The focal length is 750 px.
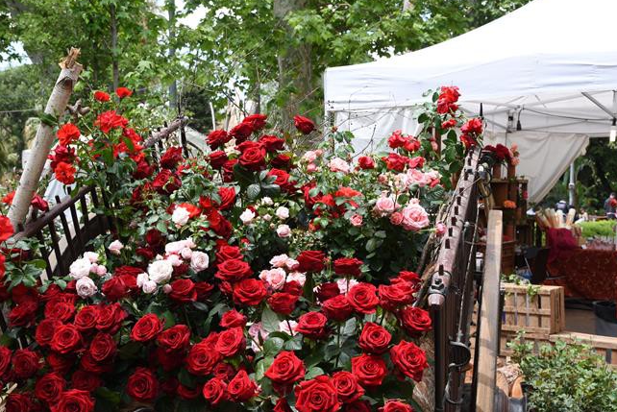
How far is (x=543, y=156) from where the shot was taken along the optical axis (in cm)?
1307

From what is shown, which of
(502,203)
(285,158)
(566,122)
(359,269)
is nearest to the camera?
(359,269)

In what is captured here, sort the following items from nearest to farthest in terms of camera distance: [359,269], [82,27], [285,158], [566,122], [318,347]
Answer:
1. [318,347]
2. [359,269]
3. [285,158]
4. [82,27]
5. [566,122]

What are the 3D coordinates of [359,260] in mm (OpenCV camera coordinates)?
(168, 179, 2464)

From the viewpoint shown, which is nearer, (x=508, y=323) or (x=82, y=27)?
(x=508, y=323)

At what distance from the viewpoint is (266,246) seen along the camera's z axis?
2.65m

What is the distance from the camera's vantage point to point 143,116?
13.2 feet

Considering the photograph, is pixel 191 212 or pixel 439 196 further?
pixel 439 196

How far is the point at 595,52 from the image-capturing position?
5.80 metres

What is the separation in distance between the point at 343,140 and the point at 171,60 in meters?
7.26

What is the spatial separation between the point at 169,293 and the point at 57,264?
75 cm

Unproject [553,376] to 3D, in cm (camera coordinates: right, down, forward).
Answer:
(153, 107, 470)

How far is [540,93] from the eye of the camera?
6.13 m

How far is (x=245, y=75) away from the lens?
360 inches

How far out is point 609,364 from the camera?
5.41 metres

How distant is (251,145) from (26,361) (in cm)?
106

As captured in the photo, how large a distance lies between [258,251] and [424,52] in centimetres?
481

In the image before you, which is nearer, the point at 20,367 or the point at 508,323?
the point at 20,367

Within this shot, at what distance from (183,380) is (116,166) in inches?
40.8

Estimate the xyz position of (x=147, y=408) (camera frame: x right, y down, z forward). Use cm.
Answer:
(-35, 44, 164)

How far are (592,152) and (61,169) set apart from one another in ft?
104

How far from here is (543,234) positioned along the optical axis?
10532 millimetres

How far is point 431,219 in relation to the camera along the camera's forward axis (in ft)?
9.88
